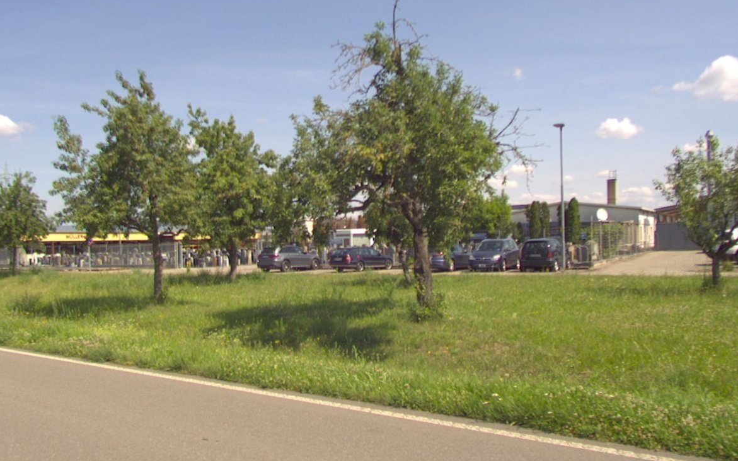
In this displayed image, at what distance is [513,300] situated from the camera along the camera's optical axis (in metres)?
14.5

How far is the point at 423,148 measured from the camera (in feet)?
33.5

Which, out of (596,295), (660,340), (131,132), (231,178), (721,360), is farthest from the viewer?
(231,178)

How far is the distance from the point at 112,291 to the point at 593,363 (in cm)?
1679

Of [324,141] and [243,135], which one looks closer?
[324,141]

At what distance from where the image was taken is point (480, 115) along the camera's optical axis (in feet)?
37.0

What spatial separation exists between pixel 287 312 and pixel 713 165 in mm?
10340

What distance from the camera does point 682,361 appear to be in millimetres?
8404

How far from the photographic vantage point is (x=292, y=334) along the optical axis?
11680mm

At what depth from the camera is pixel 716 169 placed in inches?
596

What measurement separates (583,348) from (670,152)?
796 centimetres

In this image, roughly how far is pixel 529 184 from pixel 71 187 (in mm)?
10389

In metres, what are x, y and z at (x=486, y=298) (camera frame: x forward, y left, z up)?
(15.36, -2.76, -1.58)

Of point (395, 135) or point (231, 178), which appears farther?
point (231, 178)

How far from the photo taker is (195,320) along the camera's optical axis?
13562mm

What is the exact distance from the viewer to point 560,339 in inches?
386

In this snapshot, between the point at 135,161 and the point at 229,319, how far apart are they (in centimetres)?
420

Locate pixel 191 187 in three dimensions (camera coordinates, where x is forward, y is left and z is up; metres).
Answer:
(15.26, 4.41, 1.03)

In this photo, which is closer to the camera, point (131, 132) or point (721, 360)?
point (721, 360)

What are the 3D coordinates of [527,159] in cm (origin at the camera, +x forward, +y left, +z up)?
(1100, -263, 117)

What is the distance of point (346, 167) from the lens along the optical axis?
34.3 feet

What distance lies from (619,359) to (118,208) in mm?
10907

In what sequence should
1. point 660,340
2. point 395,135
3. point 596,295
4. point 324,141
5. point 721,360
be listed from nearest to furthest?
point 721,360 → point 660,340 → point 395,135 → point 324,141 → point 596,295
